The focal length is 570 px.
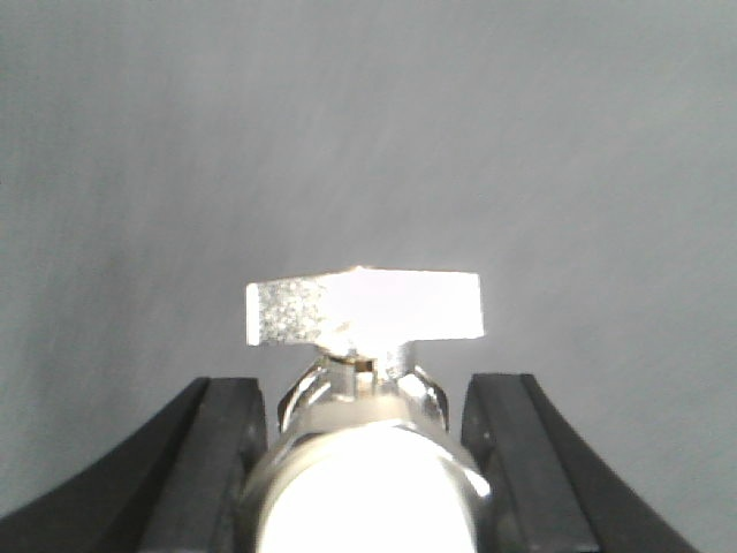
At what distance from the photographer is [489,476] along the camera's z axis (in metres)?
0.088

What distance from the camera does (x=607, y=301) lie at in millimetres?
405

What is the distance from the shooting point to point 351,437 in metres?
0.089

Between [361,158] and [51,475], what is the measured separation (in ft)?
0.990

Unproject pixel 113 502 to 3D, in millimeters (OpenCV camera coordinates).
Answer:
(-32, 33, 76)

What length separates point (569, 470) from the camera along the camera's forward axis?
0.085 metres

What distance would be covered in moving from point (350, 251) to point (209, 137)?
14.3 centimetres

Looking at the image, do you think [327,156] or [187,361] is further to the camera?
[327,156]

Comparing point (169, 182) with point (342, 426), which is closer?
point (342, 426)

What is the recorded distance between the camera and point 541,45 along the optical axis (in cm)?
46.9

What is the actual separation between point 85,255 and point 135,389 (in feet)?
0.348

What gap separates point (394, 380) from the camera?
107mm

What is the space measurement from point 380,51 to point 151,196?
21.5 cm

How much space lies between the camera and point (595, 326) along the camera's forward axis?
399 millimetres

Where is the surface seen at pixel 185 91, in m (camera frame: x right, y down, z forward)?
(-0.135, -0.126, 0.450)

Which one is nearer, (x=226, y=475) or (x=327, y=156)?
(x=226, y=475)

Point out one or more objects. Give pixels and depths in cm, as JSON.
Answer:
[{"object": "shiny metal valve", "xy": [363, 304], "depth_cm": 10.6}]

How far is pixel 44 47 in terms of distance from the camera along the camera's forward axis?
1.513 ft
